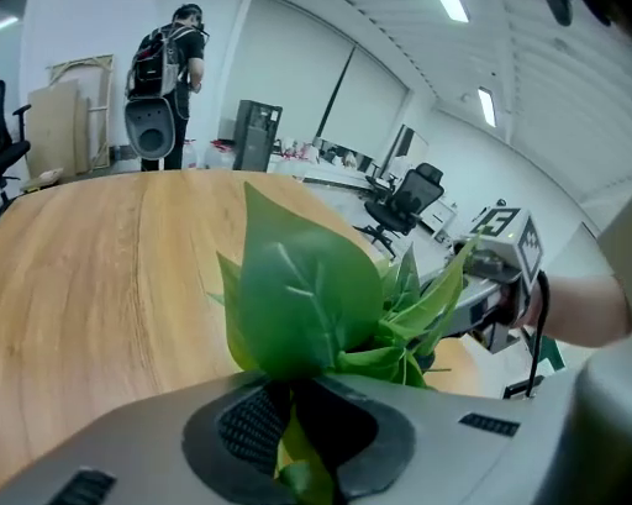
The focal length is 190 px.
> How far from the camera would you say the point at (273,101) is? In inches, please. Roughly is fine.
roughly 99 in
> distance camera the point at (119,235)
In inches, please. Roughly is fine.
roughly 9 in
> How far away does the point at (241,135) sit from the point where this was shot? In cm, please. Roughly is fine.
roughly 193 cm
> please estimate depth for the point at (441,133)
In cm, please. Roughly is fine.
roughly 427 cm
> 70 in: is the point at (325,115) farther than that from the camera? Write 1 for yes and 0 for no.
1
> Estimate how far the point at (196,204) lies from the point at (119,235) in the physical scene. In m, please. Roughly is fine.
roughly 0.19 m
